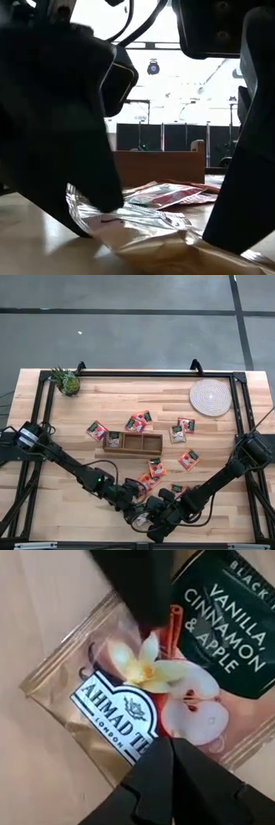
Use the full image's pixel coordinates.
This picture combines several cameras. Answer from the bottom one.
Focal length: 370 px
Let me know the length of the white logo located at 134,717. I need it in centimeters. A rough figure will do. Estimated 2 centimeters.
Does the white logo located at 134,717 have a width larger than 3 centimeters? No
